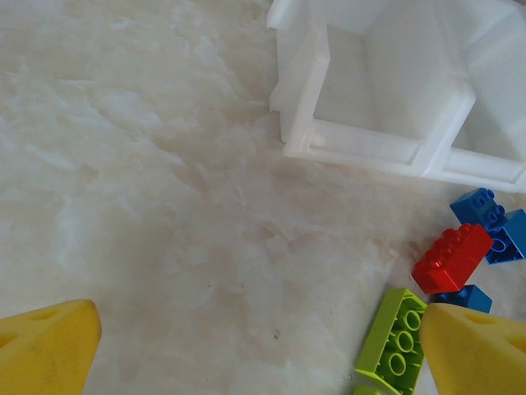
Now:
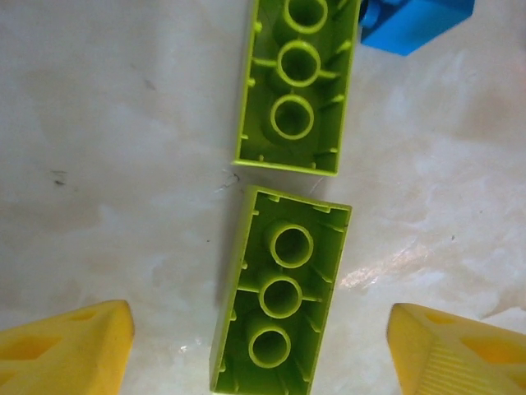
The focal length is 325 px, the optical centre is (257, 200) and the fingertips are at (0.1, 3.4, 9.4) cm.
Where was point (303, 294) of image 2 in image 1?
out of view
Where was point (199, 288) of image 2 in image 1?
out of view
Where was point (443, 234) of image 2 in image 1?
out of view
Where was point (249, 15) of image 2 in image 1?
[382, 301]
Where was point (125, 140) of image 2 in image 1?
[311, 331]
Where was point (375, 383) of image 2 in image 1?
out of view
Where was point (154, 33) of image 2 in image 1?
[340, 290]
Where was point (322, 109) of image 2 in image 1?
[409, 365]
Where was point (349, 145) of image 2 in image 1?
[418, 390]
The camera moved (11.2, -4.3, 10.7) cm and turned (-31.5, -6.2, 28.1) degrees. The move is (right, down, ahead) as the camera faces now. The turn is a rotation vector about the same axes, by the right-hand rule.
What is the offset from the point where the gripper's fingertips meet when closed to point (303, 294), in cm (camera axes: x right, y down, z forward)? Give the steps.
In image 1: out of view, so can't triangulate
Estimated depth ≈ 10.7 cm
Right of the camera = (x - centre x) × depth / focal length = (303 - 257) × 10.7 / 325 = 1.5 cm
Down from the camera = (y - centre y) × depth / focal length = (294 - 200) × 10.7 / 325 = 3.1 cm
From the fingertips = (right, down, depth) - fingertips = (1.5, 3.1, 10.7) - (0.1, 3.4, 9.4) = (1.4, -0.3, 1.3) cm
If I closed now, would that point be between the fingertips? maybe
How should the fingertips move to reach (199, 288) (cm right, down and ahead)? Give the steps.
In image 1: out of view, so can't triangulate
Estimated depth ≈ 11.6 cm
Right of the camera = (x - centre x) × depth / focal length = (199 - 257) × 11.6 / 325 = -2.1 cm
Down from the camera = (y - centre y) × depth / focal length = (288 - 200) × 11.6 / 325 = 3.1 cm
From the fingertips = (right, down, depth) - fingertips = (-2.1, 3.1, 11.6) - (0.1, 3.4, 9.4) = (-2.2, -0.3, 2.2) cm
If I closed now, would that point be between the fingertips? no
